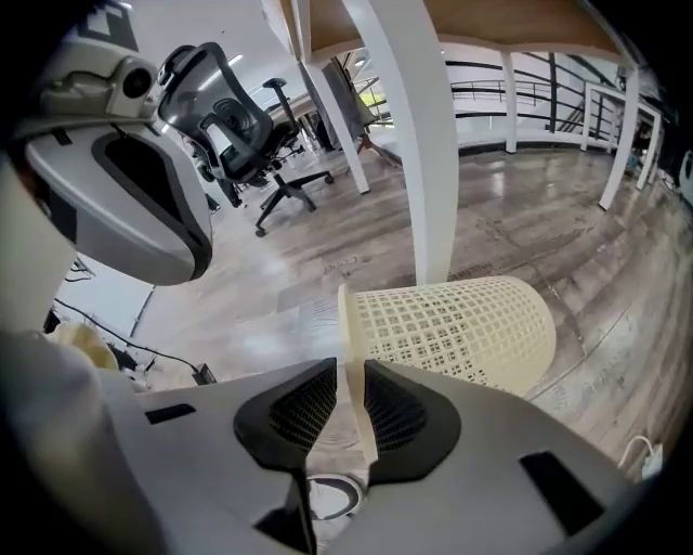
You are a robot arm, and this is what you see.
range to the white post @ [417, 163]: 0.14 metres.
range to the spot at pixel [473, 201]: 0.52 metres.
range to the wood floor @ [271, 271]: 0.72 metres.
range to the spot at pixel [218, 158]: 0.59 metres.
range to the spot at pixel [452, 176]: 0.15 metres.
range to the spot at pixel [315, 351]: 0.41 metres.
